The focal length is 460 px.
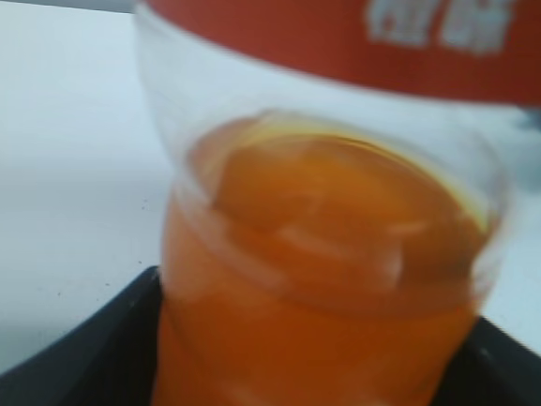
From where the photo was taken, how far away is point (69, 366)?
0.066 m

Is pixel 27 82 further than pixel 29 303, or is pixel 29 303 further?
pixel 27 82

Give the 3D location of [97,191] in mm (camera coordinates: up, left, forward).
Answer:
(5, 78, 210)

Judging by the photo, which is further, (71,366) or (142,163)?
(142,163)

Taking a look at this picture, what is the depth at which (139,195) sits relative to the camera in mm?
210

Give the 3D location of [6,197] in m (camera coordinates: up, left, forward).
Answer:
(0.003, 0.114, 0.203)

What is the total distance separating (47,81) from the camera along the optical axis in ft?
0.896

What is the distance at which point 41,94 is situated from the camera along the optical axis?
0.863 ft

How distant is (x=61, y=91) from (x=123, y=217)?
113 millimetres

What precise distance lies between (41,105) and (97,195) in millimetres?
85

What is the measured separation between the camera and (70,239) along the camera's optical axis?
18.8cm

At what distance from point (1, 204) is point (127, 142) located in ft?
0.212

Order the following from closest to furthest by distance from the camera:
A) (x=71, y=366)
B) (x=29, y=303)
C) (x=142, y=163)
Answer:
(x=71, y=366), (x=29, y=303), (x=142, y=163)

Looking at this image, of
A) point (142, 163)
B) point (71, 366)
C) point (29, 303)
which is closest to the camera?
point (71, 366)

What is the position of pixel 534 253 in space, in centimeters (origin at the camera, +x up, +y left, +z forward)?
(-2.3, -11.9, 20.9)

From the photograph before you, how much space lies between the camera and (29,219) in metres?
0.194

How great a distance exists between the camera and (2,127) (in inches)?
9.47

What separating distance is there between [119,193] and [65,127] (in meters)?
0.063

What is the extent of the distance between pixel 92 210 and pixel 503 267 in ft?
0.587

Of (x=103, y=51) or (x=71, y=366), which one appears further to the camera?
(x=103, y=51)

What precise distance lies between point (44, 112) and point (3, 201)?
0.070m

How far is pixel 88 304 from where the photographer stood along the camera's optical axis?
167mm

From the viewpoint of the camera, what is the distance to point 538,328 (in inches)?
6.93
